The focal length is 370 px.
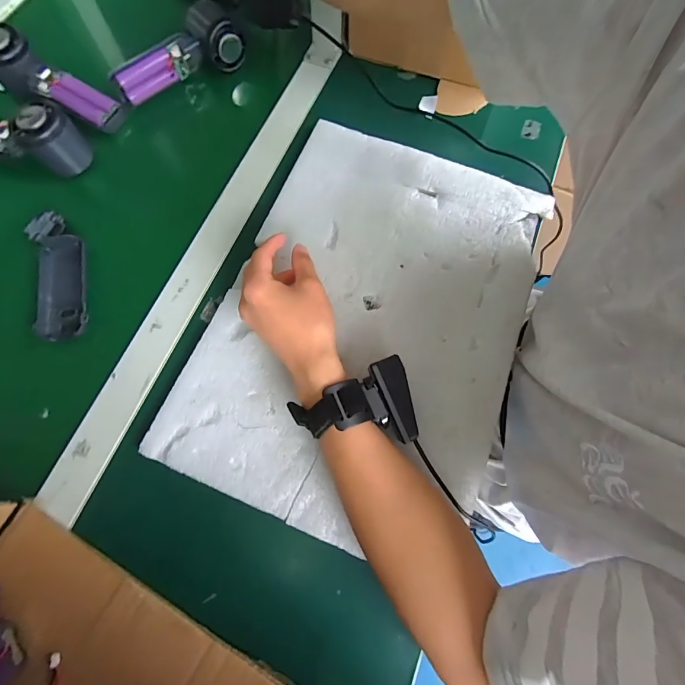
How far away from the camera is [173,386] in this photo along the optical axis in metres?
0.339

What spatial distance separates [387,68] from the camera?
0.469m

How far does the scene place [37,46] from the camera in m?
0.597

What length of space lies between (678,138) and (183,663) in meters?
0.457

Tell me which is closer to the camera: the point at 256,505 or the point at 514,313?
the point at 256,505

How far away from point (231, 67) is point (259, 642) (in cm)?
60.1

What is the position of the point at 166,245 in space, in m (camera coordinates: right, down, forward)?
(-0.276, -0.153, 0.588)

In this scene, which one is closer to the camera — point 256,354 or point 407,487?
point 407,487

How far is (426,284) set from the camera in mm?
379

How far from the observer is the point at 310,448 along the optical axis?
0.327m

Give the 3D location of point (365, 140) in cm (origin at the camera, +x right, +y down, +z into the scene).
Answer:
(2.6, -22.8, 42.4)

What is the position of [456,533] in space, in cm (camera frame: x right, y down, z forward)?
(7.9, 13.2, 25.8)

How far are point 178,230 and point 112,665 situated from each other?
0.523 m

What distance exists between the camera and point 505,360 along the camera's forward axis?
0.349 m

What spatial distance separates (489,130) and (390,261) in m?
0.227

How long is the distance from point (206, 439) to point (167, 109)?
0.429m

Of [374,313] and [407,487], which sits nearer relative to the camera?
[407,487]

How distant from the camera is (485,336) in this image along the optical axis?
14.06 inches

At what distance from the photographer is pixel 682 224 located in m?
0.194

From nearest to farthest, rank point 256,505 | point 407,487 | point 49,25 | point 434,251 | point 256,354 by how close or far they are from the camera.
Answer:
1. point 407,487
2. point 256,505
3. point 256,354
4. point 434,251
5. point 49,25

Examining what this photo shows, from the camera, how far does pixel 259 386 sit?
0.342 meters

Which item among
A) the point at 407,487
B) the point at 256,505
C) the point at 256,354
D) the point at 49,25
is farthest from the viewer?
the point at 49,25

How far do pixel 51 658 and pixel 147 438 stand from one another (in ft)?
0.529
